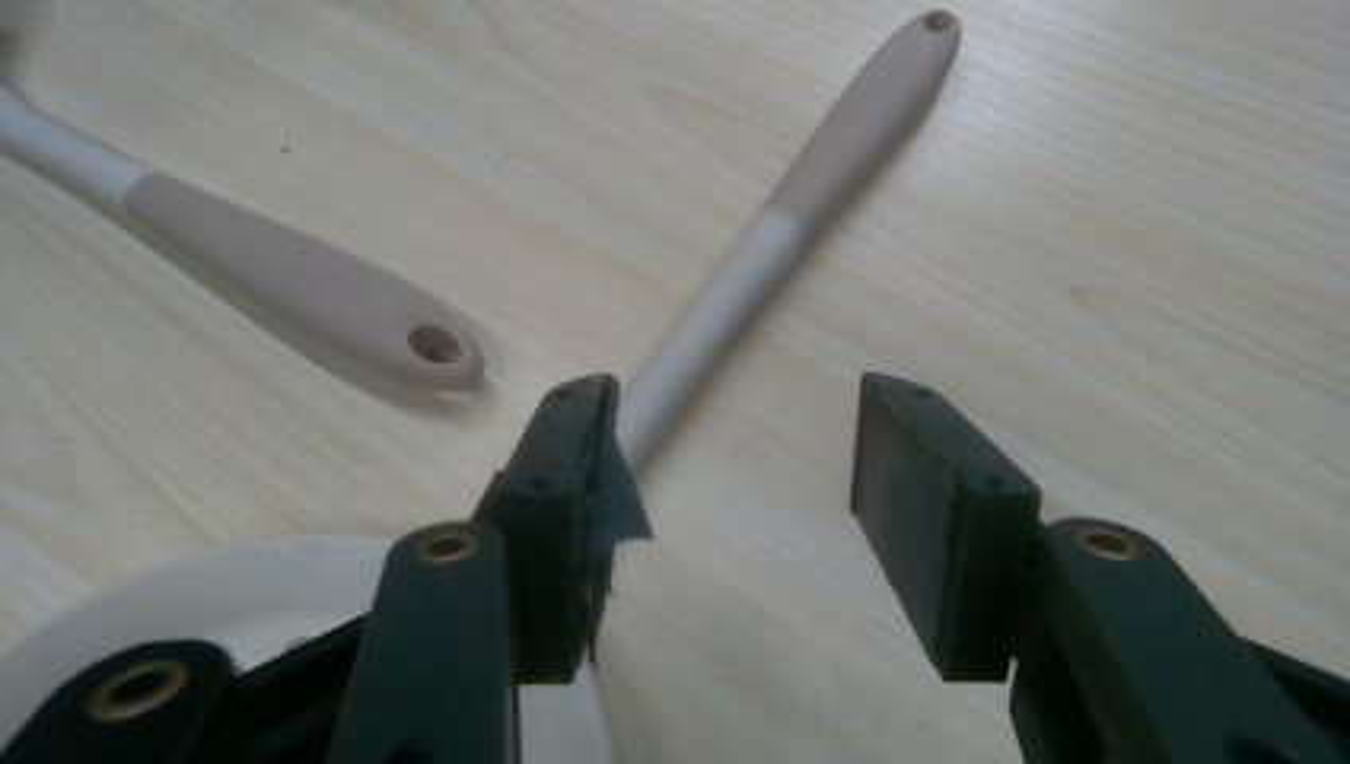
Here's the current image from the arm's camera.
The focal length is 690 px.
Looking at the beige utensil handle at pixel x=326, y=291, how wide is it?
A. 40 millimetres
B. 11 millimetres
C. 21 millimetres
C.
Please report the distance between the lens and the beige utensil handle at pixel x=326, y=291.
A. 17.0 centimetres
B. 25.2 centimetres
A.
